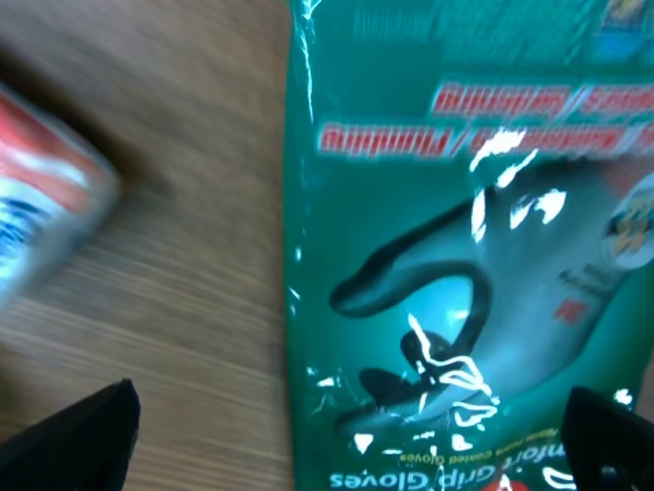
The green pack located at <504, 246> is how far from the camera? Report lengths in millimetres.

121mm

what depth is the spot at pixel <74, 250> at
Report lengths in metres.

0.136m

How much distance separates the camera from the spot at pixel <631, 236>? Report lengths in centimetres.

13.0cm

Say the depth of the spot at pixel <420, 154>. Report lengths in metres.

0.110m

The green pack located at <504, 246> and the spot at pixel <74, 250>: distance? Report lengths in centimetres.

12.6cm

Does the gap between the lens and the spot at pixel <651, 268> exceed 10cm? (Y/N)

Y

